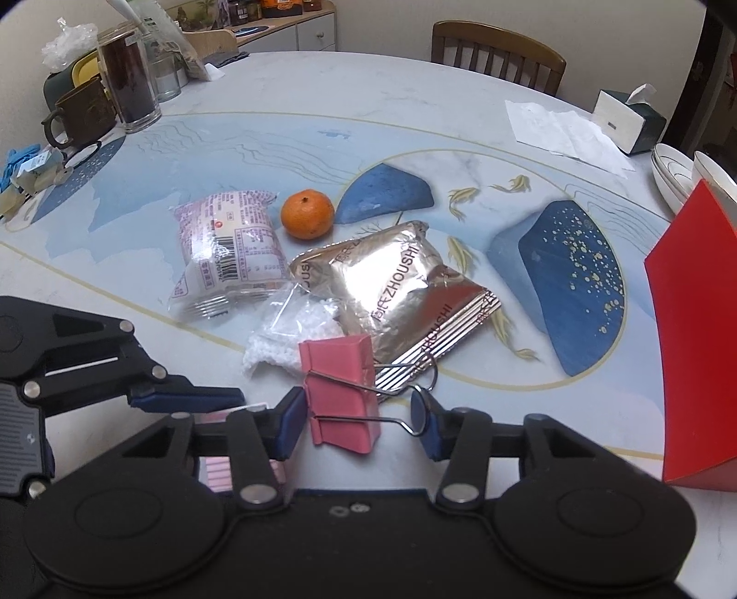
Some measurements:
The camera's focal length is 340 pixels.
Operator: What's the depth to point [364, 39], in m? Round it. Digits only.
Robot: 0.96
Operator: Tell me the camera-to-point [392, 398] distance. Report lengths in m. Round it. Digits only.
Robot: 0.18
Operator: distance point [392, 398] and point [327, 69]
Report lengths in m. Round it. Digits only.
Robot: 0.54
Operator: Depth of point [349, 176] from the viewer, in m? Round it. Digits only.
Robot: 0.29
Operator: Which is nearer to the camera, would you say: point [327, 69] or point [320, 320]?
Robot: point [320, 320]
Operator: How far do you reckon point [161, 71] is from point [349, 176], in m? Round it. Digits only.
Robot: 0.47
